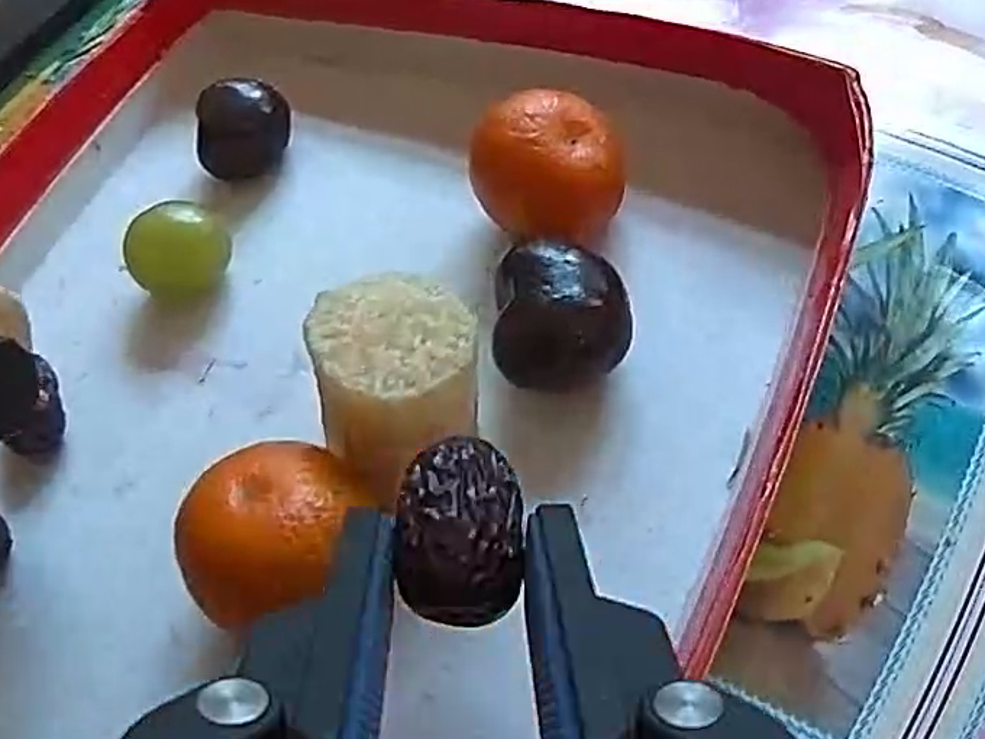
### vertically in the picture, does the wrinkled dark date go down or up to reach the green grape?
Up

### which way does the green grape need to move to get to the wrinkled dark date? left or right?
Right

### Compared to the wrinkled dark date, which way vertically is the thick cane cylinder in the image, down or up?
Up

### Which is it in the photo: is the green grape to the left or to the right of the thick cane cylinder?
Left

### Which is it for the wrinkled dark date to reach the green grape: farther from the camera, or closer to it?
Farther

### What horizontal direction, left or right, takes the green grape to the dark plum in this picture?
Right

